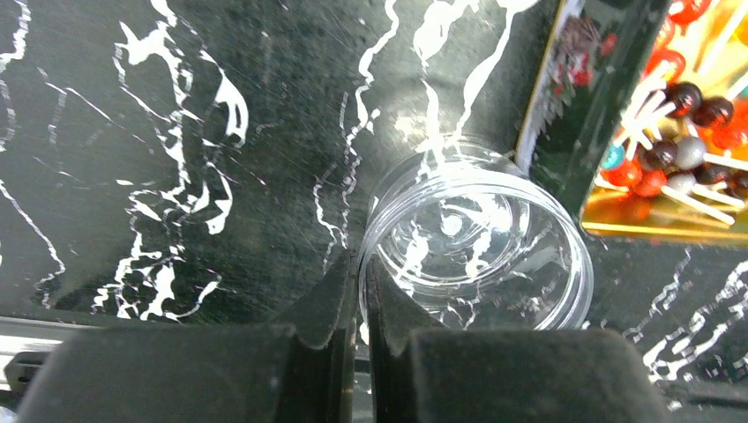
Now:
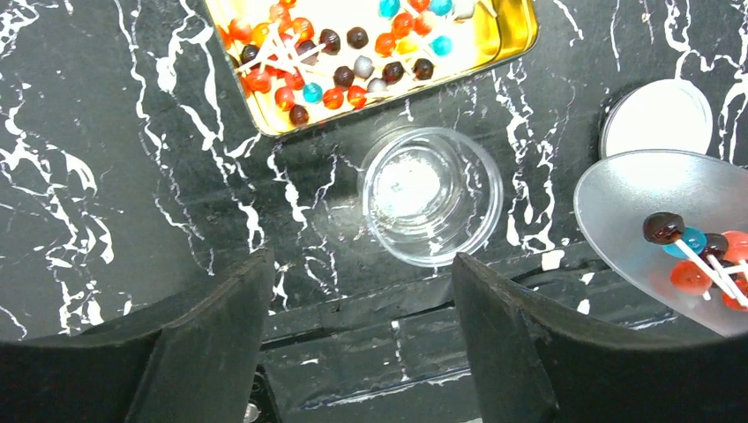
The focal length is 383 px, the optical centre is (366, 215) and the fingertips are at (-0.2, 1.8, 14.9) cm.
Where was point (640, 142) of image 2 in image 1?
out of view
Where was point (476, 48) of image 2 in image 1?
out of view
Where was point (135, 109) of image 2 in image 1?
[360, 59]
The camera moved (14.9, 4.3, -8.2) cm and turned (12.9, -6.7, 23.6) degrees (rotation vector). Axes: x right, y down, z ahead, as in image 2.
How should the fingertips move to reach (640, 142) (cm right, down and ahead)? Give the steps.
In image 1: out of view, so can't triangulate
Depth ≈ 28.7 cm
Right of the camera ≈ 20.9 cm
Down from the camera ≈ -5.6 cm
From the fingertips = (right, down, depth) − fingertips = (20.9, -5.6, 28.7) − (-0.2, 1.8, 14.9) = (21.1, -7.4, 13.8) cm
Between the fingers? no
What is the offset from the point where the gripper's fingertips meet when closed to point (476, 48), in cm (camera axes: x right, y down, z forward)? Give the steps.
In image 1: out of view, so can't triangulate
Depth ≈ 25.6 cm
Right of the camera = (x − centre x) × depth ÷ focal length = (476 − 366) × 25.6 ÷ 383 = 7.4 cm
Down from the camera = (y − centre y) × depth ÷ focal length = (48 − 215) × 25.6 ÷ 383 = -11.2 cm
From the fingertips = (right, down, depth) − fingertips = (7.4, -11.2, 25.6) − (-0.2, 1.8, 14.9) = (7.6, -13.0, 10.7) cm
Between the fingers? no
